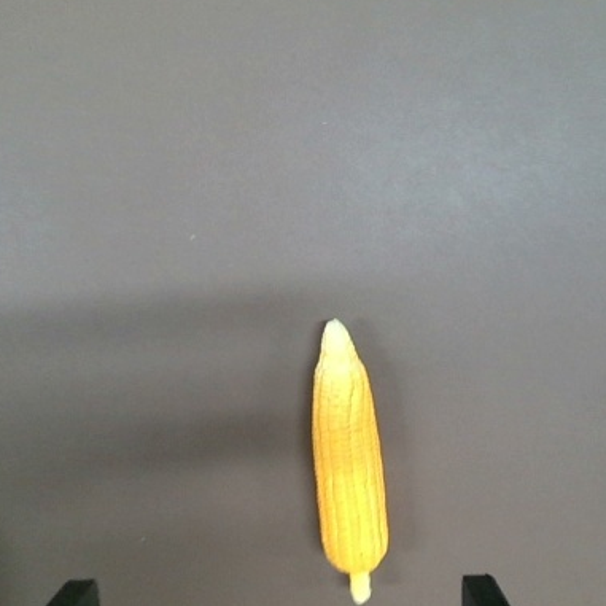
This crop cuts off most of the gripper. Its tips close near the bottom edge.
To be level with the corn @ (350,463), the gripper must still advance 10.2 inches.
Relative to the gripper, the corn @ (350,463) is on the right.
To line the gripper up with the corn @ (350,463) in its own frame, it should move 1.3 inches to the right and 1.6 inches down.
